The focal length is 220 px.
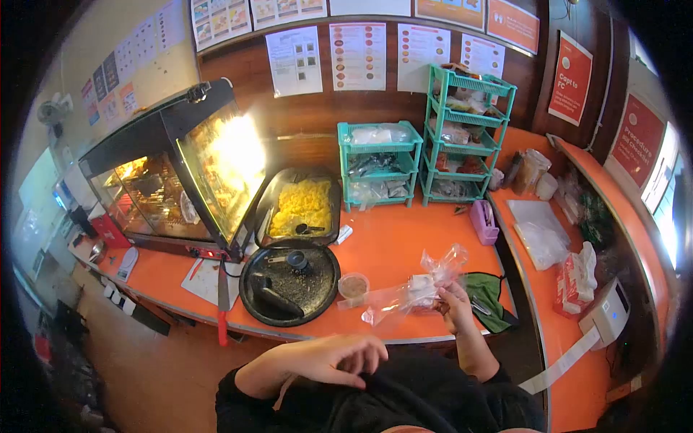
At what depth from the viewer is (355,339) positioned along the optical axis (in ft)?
0.86

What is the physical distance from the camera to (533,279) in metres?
0.59

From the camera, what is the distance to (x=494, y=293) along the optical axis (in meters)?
0.64

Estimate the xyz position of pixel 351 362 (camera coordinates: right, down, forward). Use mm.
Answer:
(2, 207, 287)

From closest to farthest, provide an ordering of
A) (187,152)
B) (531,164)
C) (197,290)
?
1. (187,152)
2. (197,290)
3. (531,164)

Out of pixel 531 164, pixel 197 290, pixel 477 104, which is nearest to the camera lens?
pixel 477 104

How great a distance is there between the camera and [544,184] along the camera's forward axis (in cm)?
78.2

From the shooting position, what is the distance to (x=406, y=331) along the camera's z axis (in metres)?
0.60

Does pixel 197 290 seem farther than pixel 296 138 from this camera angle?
No

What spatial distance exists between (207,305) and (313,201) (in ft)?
2.06

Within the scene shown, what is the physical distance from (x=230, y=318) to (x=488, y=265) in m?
0.97

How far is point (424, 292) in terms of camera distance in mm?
624

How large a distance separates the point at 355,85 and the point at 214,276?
3.108ft

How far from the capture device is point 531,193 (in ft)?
2.76

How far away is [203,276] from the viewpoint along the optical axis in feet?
2.43

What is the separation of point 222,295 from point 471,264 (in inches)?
36.67

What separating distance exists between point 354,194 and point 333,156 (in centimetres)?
26.5

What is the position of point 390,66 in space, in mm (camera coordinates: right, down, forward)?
(159, -621, 701)

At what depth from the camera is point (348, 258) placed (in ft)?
2.86

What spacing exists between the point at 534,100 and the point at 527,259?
751mm

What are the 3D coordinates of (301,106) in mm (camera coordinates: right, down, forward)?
(-211, -508, 846)

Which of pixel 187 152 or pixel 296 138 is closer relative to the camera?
pixel 187 152

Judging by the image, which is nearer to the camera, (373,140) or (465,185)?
(373,140)
